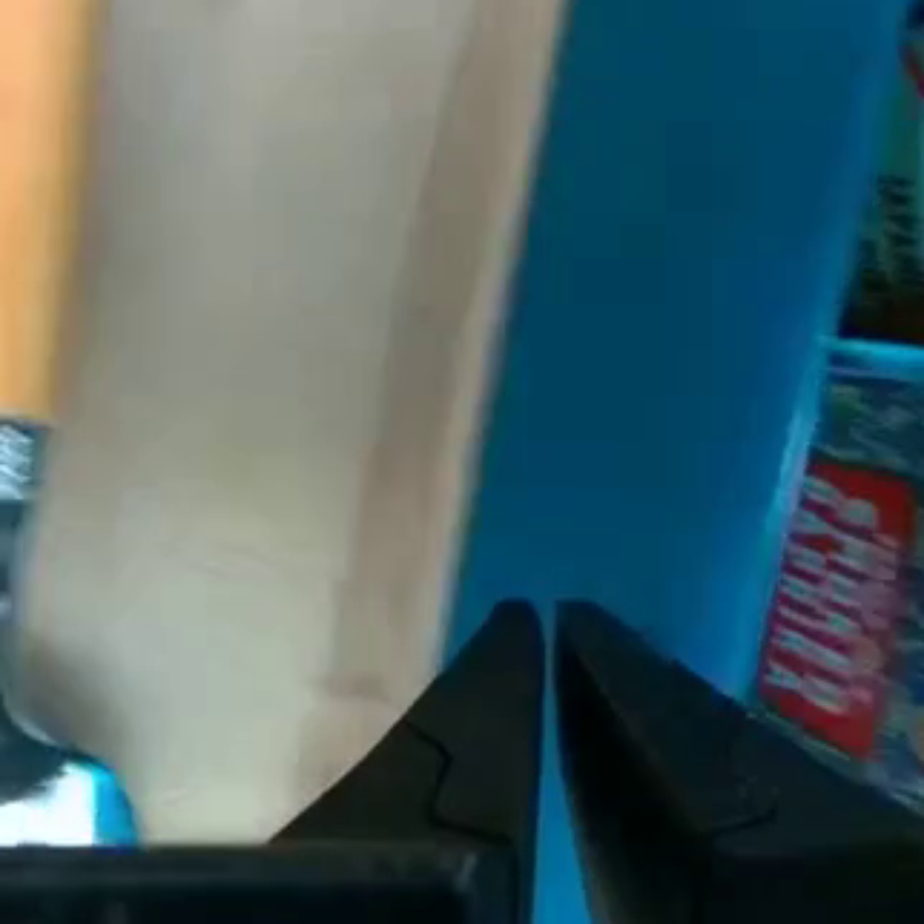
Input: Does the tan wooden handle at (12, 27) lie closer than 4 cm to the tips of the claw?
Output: no
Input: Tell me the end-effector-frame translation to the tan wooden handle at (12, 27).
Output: left: 6.6 cm / up: 6.9 cm / forward: 2.7 cm
